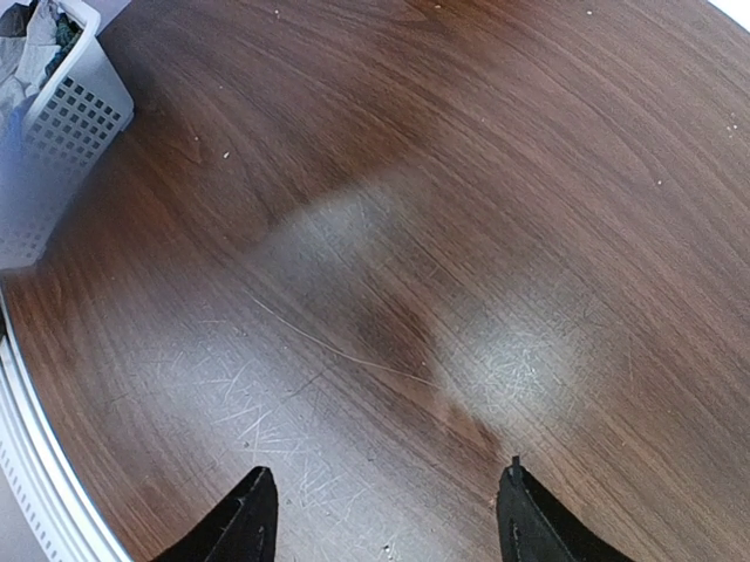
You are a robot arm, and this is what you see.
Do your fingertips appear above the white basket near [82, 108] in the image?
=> No.
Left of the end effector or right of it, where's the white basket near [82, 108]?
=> Left.
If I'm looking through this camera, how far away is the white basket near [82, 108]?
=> 234 millimetres.
